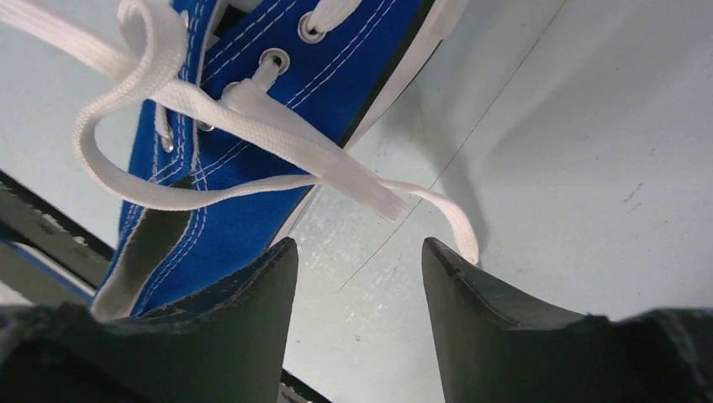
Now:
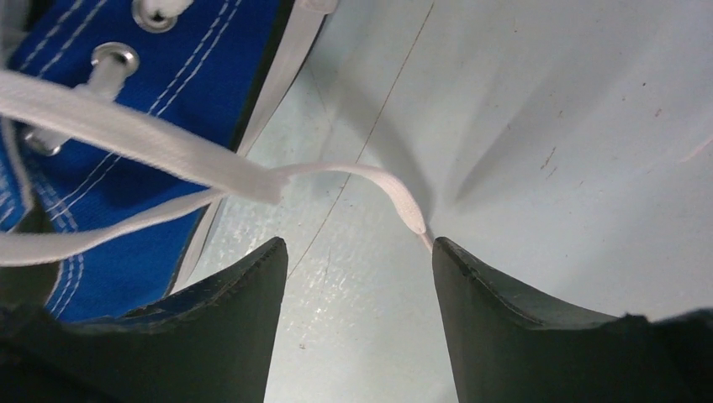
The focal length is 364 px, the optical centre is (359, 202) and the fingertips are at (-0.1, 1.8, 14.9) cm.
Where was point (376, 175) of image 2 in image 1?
[444, 204]
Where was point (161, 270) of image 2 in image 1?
[258, 241]
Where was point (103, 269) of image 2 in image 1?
[217, 231]
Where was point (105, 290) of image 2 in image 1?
[213, 250]
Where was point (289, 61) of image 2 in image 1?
[402, 77]
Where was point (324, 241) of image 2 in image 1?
[398, 241]
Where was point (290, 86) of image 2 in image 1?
[396, 100]
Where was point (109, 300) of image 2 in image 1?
[214, 260]
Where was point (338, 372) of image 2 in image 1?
[385, 370]
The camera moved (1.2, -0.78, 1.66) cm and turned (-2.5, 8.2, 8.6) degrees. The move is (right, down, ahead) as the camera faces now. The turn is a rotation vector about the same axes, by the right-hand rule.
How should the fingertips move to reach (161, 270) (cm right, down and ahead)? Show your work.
Match in image 1: (258, 241)
Lens distortion: small
Without the rotation = (258, 241) rotated by (2.5, -8.2, -8.6) degrees = (206, 246)
Shift in x = 206 - 161 = 45 px
Pixels from centre = 206 - 359 = -153 px
Depth = (focal length * move right - pixels from centre * move ahead) / shift = (364 * 1.2 - (-153) * 1.66) / 45 = (436.8 - (-253.98)) / 45 = 690.78 / 45 = 15.4 cm
Right of the camera = (x - centre x) * depth / focal length = (161 - 359) * 15.4 / 364 = -8.4 cm
Down from the camera = (y - centre y) * depth / focal length = (270 - 202) * 15.4 / 364 = 2.9 cm
From the fingertips = (right, down, depth) - fingertips = (-8.4, 2.9, 15.4) - (-0.1, 1.8, 14.9) = (-8.3, 1.1, 0.5) cm
Would the fingertips close on that exact spot? no
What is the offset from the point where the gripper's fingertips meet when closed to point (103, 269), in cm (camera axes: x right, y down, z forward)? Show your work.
Match in image 1: (217, 231)
Lens distortion: small
Without the rotation = (217, 231) rotated by (2.5, -8.2, -8.6) degrees = (159, 243)
Shift in x = 159 - 103 = 56 px
Pixels from centre = 159 - 359 = -200 px
Depth = (focal length * move right - pixels from centre * move ahead) / shift = (364 * 1.2 - (-200) * 1.66) / 56 = (436.8 - (-332)) / 56 = 768.8 / 56 = 13.7 cm
Right of the camera ~ -9.8 cm
Down from the camera ~ 2.6 cm
From the fingertips = (right, down, depth) - fingertips = (-9.8, 2.6, 13.7) - (-0.1, 1.8, 14.9) = (-9.7, 0.8, -1.2) cm
Would the fingertips close on that exact spot? no
